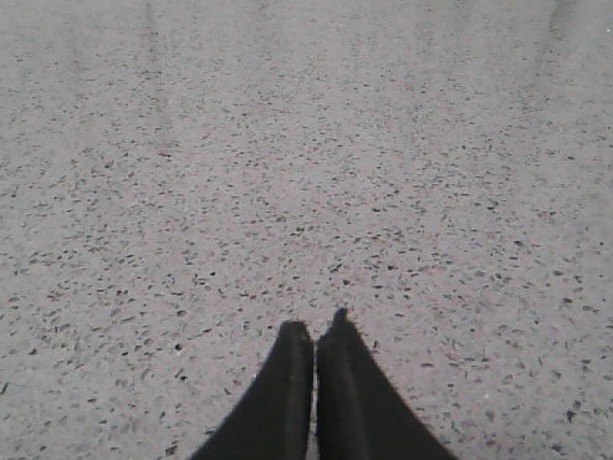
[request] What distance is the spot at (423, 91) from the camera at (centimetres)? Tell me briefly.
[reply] The spot at (423, 91) has a depth from the camera of 32.8 cm.
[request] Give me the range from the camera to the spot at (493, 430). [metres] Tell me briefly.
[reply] The distance from the camera to the spot at (493, 430) is 0.161 m.
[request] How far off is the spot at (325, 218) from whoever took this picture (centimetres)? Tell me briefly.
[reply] The spot at (325, 218) sits 23.4 cm from the camera.
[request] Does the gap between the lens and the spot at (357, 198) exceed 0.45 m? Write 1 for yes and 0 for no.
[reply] 0
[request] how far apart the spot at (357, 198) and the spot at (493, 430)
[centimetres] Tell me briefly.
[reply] From the spot at (357, 198) to the spot at (493, 430) it is 10.9 cm.
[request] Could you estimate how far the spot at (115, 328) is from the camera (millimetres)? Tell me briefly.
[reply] Relative to the camera, the spot at (115, 328) sits at a depth of 189 mm.
